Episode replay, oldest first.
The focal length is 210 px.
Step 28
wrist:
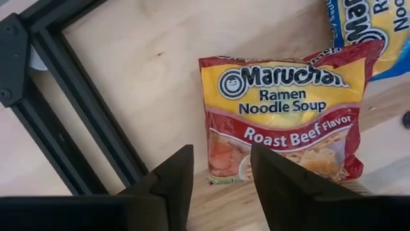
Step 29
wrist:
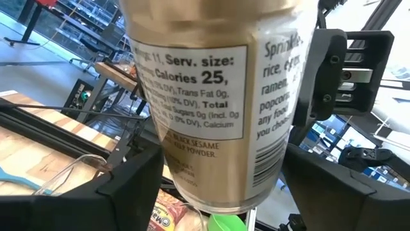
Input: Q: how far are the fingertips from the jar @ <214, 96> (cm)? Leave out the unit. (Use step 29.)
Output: 5
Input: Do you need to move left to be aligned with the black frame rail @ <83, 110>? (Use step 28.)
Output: Yep.
